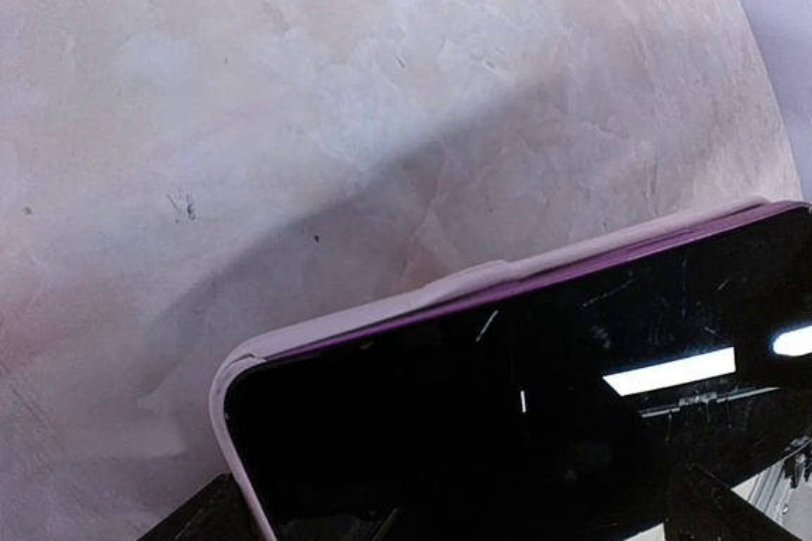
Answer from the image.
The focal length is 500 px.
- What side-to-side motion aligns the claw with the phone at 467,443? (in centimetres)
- 0.2 cm right.
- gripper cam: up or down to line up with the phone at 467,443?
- Up.
